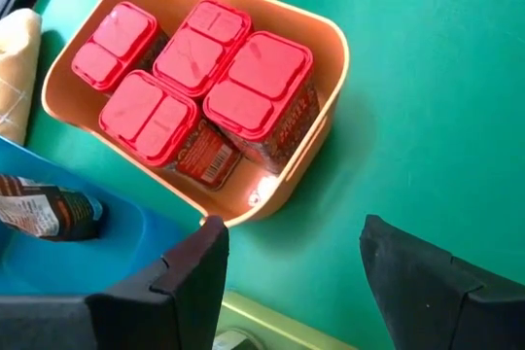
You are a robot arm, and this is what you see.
Please estimate how far the dark packet lies ahead of the gripper tips along its pointing axis. (in centimeters)
It may not be in the frame, in which case answer "unknown".

11.6 cm

